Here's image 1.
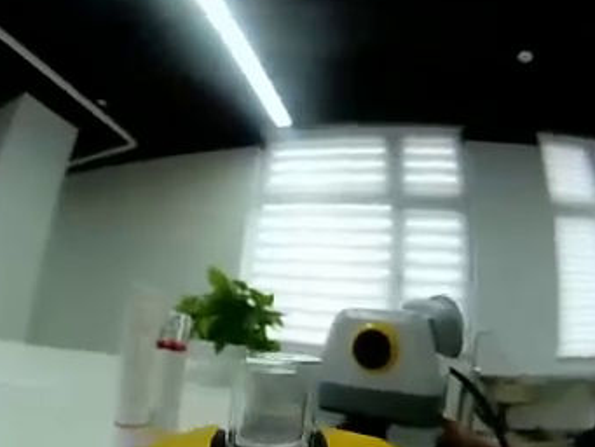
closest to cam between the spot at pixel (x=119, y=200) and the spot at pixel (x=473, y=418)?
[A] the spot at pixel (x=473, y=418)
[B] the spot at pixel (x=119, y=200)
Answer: A
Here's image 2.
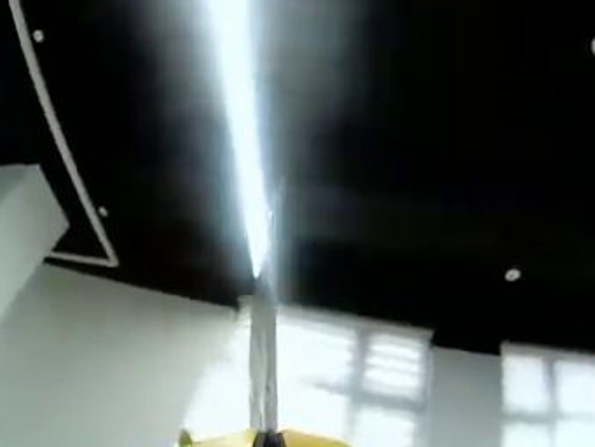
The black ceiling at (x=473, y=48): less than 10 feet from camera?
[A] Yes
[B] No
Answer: A
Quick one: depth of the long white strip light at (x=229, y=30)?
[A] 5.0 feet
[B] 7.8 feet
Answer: A
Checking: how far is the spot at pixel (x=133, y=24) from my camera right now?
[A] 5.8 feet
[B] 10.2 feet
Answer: A
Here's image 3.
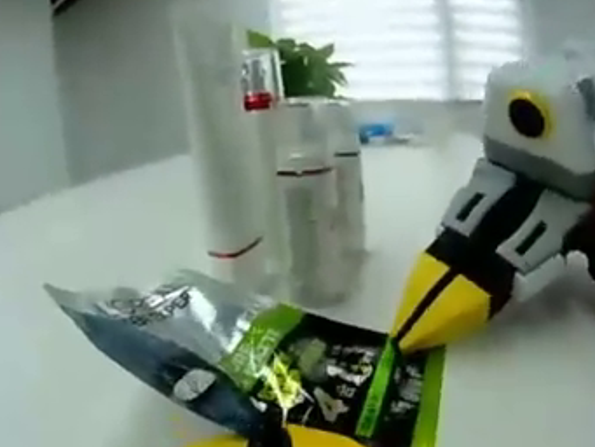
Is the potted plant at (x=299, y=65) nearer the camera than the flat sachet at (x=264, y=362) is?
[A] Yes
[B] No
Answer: B
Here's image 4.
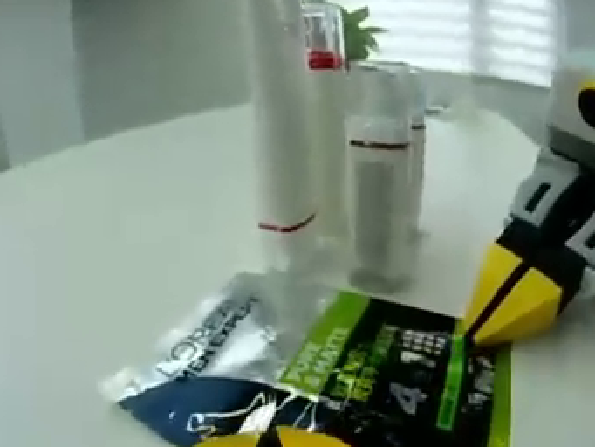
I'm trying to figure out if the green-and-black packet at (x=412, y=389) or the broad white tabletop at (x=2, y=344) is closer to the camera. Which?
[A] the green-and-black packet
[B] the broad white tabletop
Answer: A
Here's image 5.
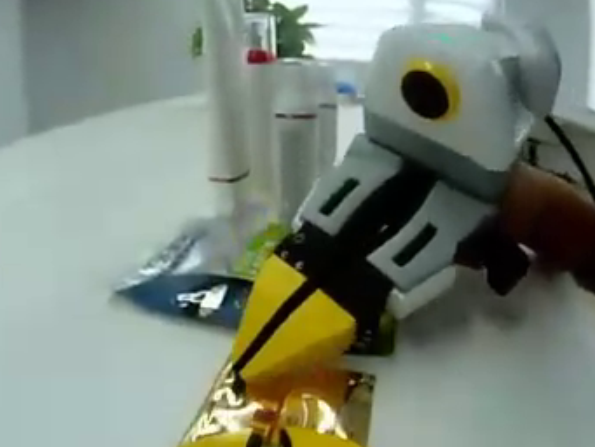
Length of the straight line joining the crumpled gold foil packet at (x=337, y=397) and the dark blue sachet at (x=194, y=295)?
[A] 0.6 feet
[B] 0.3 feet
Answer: B
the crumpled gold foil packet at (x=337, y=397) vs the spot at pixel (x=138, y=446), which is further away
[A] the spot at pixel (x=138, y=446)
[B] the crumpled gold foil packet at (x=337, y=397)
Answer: B
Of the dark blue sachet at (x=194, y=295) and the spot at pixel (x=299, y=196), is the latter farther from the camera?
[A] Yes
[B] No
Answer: A
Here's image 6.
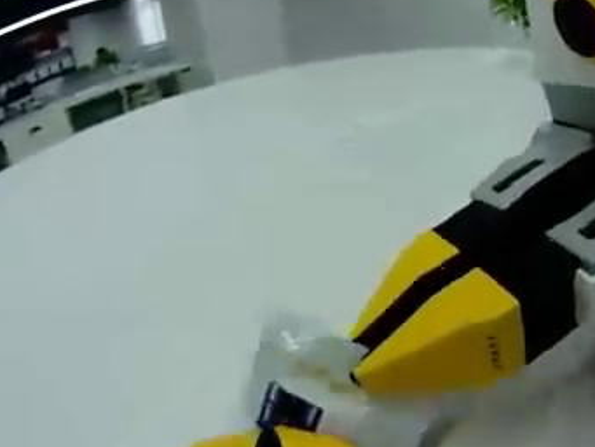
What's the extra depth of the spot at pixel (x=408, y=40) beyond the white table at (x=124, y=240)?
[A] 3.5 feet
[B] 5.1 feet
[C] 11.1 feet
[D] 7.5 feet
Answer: D
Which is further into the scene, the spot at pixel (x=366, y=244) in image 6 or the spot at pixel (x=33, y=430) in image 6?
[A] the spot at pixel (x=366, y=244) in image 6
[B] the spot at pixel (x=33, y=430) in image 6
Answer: A
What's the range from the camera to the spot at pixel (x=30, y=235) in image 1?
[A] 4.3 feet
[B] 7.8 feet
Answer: B
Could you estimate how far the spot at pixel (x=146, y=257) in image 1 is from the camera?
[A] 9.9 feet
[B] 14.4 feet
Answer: A
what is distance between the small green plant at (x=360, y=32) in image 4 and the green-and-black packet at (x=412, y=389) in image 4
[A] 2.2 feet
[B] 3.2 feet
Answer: B
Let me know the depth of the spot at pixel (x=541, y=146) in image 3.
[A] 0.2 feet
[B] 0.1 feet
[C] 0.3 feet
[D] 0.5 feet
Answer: D
